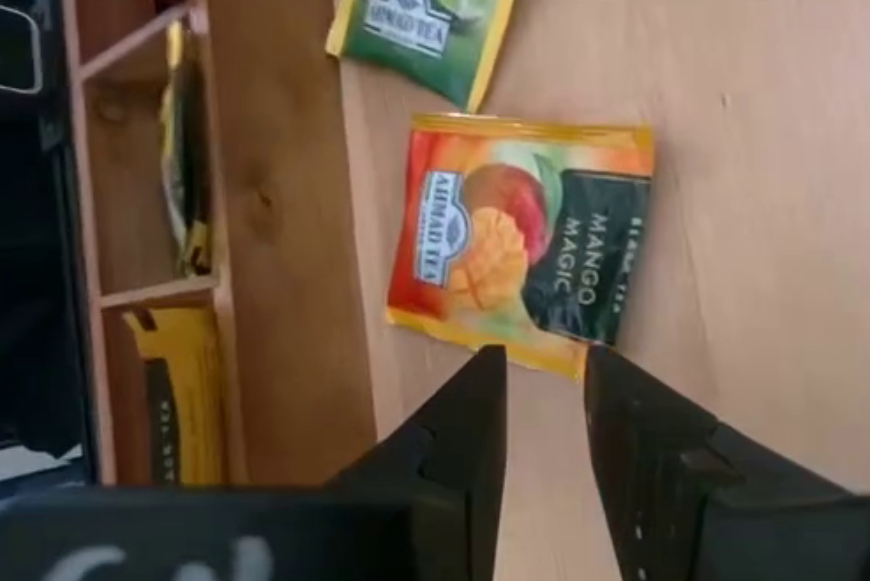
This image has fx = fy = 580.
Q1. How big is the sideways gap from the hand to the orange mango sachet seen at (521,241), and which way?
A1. Left 0.2 cm

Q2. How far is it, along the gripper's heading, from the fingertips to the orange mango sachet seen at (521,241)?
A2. 5.3 cm

